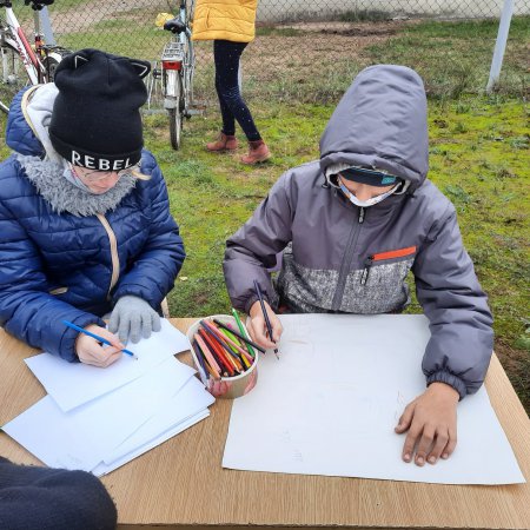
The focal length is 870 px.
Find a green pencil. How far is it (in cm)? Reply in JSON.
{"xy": [243, 331], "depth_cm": 171.5}
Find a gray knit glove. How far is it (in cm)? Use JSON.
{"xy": [133, 319], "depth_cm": 181.9}
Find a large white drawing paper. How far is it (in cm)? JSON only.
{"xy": [355, 406], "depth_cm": 166.5}
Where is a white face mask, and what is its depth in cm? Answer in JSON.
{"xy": [369, 200], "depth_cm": 185.9}
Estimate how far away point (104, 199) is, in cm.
192.1
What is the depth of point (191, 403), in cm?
166.5
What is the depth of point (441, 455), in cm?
157.7
